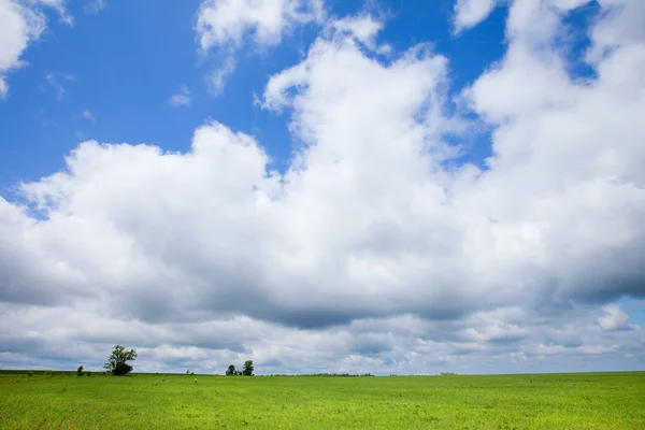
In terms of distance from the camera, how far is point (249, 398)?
5459cm

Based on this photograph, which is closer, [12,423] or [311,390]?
[12,423]

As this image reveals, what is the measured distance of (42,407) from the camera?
41.2m

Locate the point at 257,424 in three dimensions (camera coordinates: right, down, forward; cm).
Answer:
(-556, 1788, 3300)

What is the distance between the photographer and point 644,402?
4134 centimetres

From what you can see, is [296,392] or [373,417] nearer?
[373,417]

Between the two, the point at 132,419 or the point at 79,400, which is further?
the point at 79,400

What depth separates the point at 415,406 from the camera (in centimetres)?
4334

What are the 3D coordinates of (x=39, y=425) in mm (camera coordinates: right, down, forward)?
(-22909, 16997, 31203)

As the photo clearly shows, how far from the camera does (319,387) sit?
79.3 m

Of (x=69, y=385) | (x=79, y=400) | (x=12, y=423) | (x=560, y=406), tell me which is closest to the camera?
(x=12, y=423)

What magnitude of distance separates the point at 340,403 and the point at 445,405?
12.3 metres

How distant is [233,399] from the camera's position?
5316cm

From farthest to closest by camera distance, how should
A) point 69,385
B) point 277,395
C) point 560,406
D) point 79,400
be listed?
point 69,385 > point 277,395 > point 79,400 > point 560,406

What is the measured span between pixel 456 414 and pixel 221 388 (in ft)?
169

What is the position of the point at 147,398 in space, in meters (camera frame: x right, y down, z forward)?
(-23.69, 24.85, 52.31)

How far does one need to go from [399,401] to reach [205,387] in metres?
43.3

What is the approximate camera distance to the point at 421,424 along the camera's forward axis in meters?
32.2

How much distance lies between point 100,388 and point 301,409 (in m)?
46.9

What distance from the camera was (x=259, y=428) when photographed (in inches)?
1224

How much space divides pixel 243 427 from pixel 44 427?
15.4m

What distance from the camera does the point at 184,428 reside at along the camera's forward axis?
30.8 metres

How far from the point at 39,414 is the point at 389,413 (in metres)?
33.7
